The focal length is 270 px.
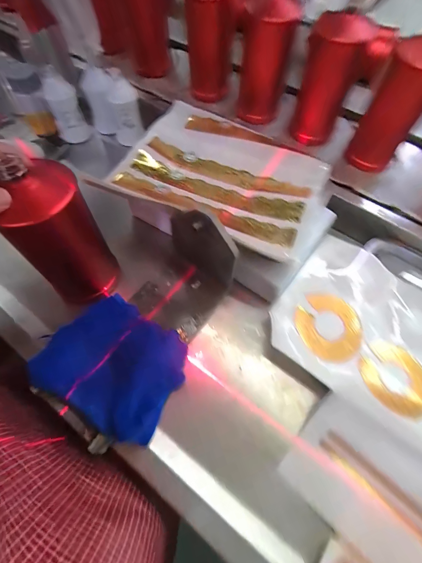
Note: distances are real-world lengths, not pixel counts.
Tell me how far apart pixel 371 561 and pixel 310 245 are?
347 millimetres

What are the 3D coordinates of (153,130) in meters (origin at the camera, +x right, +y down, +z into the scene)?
(-0.100, -0.260, 0.465)

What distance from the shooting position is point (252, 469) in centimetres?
30.9

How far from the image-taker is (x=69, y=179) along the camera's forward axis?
0.27 meters

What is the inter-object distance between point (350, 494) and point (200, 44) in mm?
770

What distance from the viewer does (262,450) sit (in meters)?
0.31

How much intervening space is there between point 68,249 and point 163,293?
0.447 feet

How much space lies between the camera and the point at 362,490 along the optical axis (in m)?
0.28

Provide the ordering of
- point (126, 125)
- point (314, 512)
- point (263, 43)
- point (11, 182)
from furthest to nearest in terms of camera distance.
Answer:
point (126, 125) → point (263, 43) → point (314, 512) → point (11, 182)

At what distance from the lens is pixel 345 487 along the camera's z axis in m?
0.28

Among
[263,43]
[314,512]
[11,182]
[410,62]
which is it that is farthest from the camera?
[263,43]

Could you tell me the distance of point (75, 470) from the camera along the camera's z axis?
0.28 metres

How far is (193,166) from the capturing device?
1.462 ft

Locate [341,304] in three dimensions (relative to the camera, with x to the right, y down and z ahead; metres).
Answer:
(0.180, 0.032, 0.372)

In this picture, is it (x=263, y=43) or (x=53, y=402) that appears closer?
(x=53, y=402)

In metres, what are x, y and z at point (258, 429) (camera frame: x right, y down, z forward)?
(0.056, 0.176, 0.322)

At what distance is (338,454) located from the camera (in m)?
0.30

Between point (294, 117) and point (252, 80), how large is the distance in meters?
0.12

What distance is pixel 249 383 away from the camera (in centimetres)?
33.5

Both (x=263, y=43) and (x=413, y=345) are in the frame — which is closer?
(x=413, y=345)

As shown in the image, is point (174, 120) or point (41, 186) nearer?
point (41, 186)

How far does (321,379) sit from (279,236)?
0.622 ft

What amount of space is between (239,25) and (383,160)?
38.6cm
